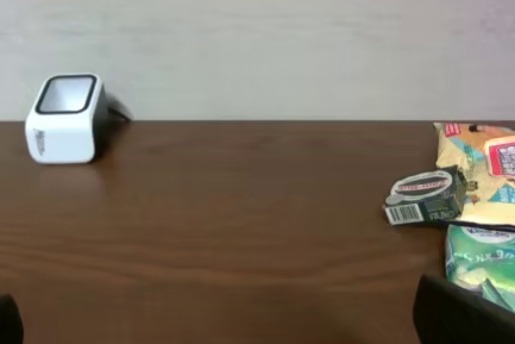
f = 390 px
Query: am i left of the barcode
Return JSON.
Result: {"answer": true}
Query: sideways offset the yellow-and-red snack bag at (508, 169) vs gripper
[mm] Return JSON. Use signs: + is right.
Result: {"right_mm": 294}
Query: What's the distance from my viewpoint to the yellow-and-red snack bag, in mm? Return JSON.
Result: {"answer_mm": 376}
